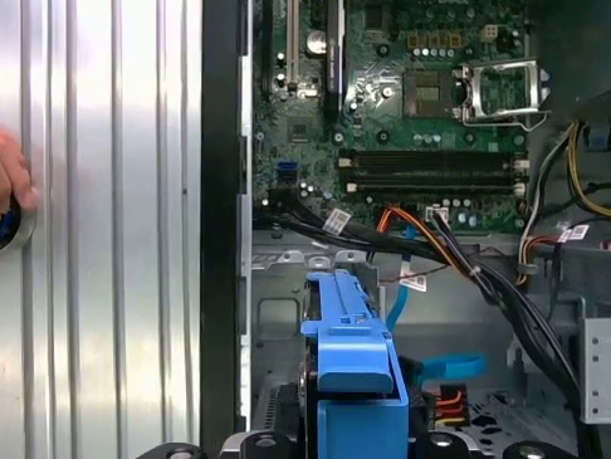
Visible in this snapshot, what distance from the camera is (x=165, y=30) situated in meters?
0.443

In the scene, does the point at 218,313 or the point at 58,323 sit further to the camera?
the point at 58,323

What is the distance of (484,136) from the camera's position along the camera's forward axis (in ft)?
1.413

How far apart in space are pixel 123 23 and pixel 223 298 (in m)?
0.305

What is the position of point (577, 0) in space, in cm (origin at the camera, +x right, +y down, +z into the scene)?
(20.3, -17.1, 36.1)

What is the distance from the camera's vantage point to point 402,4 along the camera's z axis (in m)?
0.429

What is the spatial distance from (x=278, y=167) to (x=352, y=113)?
7.9 cm

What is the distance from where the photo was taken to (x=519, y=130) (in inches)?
16.94

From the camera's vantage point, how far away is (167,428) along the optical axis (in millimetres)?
447

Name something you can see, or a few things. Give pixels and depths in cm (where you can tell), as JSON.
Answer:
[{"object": "loose blue cable", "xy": [450, 367]}, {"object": "slatted worktop", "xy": [103, 286], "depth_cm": 44.5}]

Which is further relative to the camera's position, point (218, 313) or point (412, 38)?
point (412, 38)

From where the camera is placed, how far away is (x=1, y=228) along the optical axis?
1.350 ft

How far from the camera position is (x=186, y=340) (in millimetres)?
447

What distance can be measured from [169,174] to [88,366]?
0.185 m

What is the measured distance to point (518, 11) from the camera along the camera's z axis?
1.412 ft

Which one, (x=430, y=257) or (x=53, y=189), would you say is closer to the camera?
(x=430, y=257)

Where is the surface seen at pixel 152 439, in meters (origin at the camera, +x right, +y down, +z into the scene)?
(-0.136, 0.186, 0.447)

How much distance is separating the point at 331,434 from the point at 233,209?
17.0 cm
